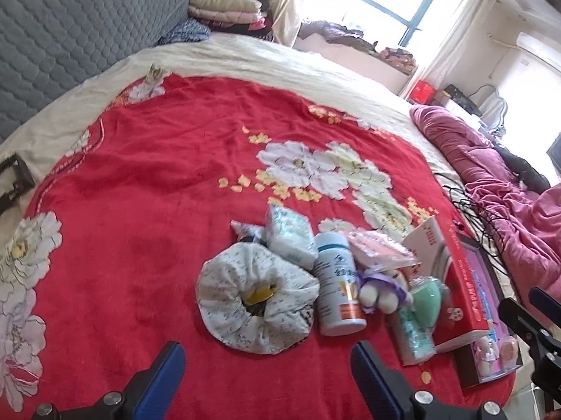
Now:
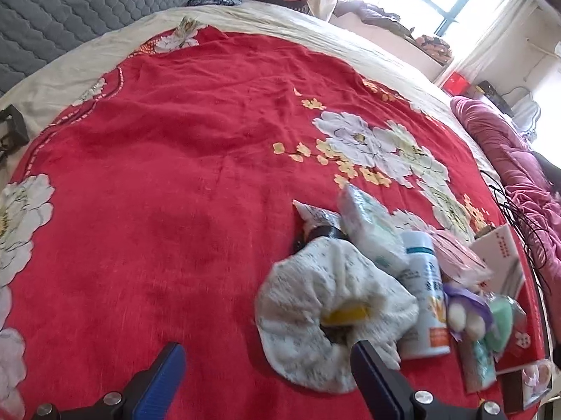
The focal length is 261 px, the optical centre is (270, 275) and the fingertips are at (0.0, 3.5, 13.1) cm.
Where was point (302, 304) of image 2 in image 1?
[223, 285]
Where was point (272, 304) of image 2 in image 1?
[204, 287]
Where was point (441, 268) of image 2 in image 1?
[356, 259]
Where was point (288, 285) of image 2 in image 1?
[212, 274]
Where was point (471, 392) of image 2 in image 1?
[409, 364]
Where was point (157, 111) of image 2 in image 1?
[131, 161]
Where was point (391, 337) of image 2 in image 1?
[291, 306]
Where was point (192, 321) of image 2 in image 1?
[158, 306]
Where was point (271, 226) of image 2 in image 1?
[213, 240]
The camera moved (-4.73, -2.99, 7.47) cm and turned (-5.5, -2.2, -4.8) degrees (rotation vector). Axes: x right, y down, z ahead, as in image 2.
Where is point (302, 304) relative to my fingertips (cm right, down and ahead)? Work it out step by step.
In image 1: (223, 285)
Lens distortion: small
With the camera's turn undone = (223, 285) rotated by (5.5, 2.2, 4.8) degrees = (234, 256)
Parallax in x = 234 - 302 = -68 px
Pixels from centre = 234 - 270 = -36 px
Depth = (focal length · move right - pixels from centre · move ahead) / parallax = (261 · (-4.73) - (-36) · 7.47) / (-68) = (-1234.53 - (-268.92)) / (-68) = -965.61 / (-68) = 14.2 cm
Right of the camera = (x - centre x) · depth / focal length = (302 - 270) · 14.2 / 261 = 1.7 cm
Down from the camera = (y - centre y) · depth / focal length = (304 - 275) · 14.2 / 261 = 1.6 cm
From the fingertips = (right, down, depth) - fingertips = (1.7, 1.6, 14.2) - (0.0, 3.5, 13.1) = (1.7, -1.9, 1.1) cm
Between the fingers? maybe
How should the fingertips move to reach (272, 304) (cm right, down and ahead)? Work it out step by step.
In image 1: (204, 287)
Lens distortion: small
With the camera's turn undone = (204, 287) rotated by (5.5, 2.2, 4.8) degrees = (215, 257)
Parallax in x = 215 - 272 = -57 px
Pixels from centre = 215 - 270 = -55 px
Depth = (focal length · move right - pixels from centre · move ahead) / parallax = (261 · (-4.73) - (-55) · 7.47) / (-57) = (-1234.53 - (-410.85)) / (-57) = -823.68 / (-57) = 14.5 cm
Right of the camera = (x - centre x) · depth / focal length = (272 - 270) · 14.5 / 261 = 0.1 cm
Down from the camera = (y - centre y) · depth / focal length = (304 - 275) · 14.5 / 261 = 1.6 cm
From the fingertips = (right, down, depth) - fingertips = (0.1, 1.6, 14.5) - (0.0, 3.5, 13.1) = (0.1, -1.9, 1.4) cm
Between the fingers? no
